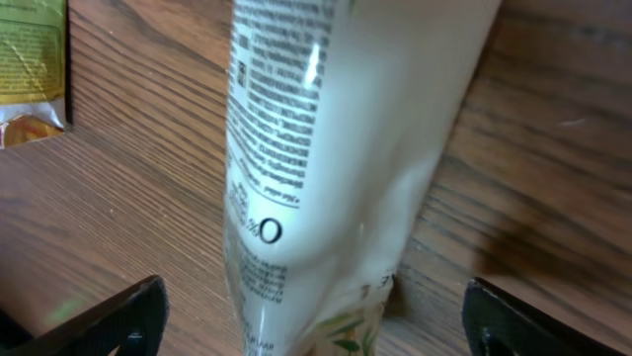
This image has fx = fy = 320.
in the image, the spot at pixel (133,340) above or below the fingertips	below
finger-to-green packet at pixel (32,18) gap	0.155 meters
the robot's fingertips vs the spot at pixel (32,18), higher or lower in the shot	lower
